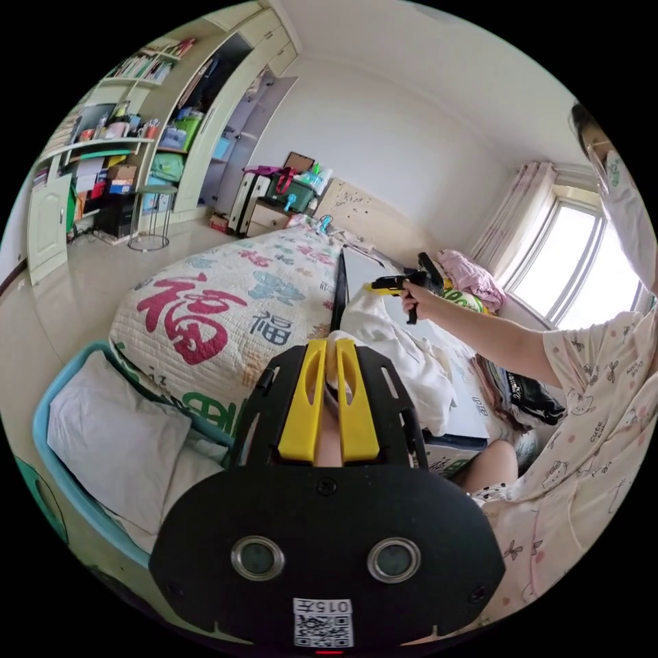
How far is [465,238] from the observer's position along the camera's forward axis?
248.9cm

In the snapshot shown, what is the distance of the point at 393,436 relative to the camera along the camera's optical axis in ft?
0.212

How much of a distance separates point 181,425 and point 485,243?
11.780 feet

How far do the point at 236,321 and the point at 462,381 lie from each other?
83.9cm

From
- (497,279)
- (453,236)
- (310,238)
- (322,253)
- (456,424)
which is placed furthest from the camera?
(453,236)

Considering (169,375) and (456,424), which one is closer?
(169,375)

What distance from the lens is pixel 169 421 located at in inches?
15.04

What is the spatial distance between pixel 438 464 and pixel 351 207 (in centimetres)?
299.1

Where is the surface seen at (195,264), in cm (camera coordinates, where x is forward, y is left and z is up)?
(45.7, 39.6, 20.9)

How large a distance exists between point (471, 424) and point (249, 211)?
2.944 metres

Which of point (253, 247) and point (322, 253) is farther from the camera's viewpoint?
point (322, 253)

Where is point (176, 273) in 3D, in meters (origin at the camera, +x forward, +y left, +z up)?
(0.387, 0.398, 0.160)

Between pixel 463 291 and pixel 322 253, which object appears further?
pixel 463 291

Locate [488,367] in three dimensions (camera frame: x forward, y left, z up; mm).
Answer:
(894, -925, -182)

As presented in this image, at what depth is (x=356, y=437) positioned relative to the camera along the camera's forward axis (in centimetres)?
6.6

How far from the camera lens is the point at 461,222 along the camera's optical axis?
2362 millimetres

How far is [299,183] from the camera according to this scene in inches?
79.28

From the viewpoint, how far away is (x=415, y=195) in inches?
89.23

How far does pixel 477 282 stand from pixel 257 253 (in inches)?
79.96

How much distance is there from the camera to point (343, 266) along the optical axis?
1.167 meters

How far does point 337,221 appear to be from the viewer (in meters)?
2.517

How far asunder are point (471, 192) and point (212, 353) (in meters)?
3.813

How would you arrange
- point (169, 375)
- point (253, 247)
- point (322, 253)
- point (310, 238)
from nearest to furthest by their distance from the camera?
point (169, 375)
point (253, 247)
point (322, 253)
point (310, 238)
